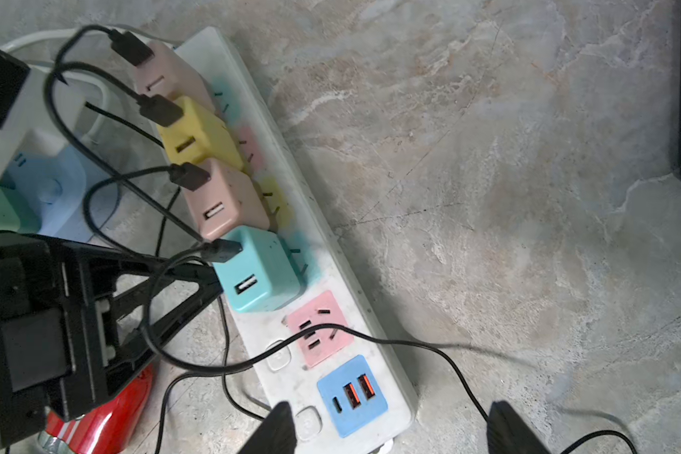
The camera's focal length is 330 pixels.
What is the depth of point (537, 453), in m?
0.073
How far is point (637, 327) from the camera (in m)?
0.215
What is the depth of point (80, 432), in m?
0.219
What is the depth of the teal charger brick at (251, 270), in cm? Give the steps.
Real span: about 3.8 cm
Edge pixels: (222, 285), (286, 254)
Apparent span = sqrt((286 - 222)^2 + (285 - 254)^2) = 71 px
Distance = focal length * real span / apparent span = 330 * 3.8 / 71 = 17.7 cm
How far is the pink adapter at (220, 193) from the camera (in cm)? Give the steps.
Real span: about 4.1 cm
Edge pixels: (206, 159), (235, 227)
Apparent span = sqrt((235 - 206)^2 + (227 - 159)^2) = 74 px
Distance = focal length * real span / apparent span = 330 * 4.1 / 74 = 18.3 cm
